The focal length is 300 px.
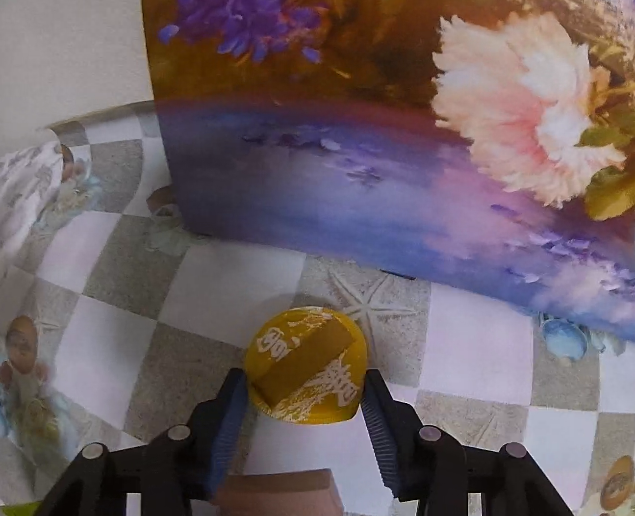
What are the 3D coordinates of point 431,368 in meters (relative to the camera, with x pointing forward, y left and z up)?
(0.125, -0.053, -0.049)

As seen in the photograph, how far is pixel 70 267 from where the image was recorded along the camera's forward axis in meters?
0.154

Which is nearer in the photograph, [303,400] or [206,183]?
[303,400]

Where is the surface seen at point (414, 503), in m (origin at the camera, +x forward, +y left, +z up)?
(0.094, -0.045, -0.104)

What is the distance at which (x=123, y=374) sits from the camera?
0.123m

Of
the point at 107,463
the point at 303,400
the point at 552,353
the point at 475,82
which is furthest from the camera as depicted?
the point at 552,353

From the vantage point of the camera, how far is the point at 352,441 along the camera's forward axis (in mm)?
110

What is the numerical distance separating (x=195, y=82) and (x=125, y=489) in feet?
0.464

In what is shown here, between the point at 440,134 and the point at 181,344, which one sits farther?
the point at 181,344

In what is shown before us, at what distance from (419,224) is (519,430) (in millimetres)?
114

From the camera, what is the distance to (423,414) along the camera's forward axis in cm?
11.4

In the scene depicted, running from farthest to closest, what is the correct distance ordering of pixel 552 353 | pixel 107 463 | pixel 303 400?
1. pixel 552 353
2. pixel 303 400
3. pixel 107 463

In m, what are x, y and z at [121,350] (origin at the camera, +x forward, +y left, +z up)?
(0.129, 0.103, -0.046)

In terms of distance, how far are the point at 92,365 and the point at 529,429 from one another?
0.774ft

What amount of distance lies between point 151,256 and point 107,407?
3.51 inches

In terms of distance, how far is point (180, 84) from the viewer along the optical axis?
10.0 cm

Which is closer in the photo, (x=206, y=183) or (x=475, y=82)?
(x=475, y=82)

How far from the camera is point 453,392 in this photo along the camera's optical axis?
11.8cm

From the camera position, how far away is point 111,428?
0.354 ft

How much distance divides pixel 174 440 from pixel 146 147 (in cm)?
19.2

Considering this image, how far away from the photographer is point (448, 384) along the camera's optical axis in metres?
0.121

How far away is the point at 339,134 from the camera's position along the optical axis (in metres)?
0.105

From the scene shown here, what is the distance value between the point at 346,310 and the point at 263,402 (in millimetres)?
57
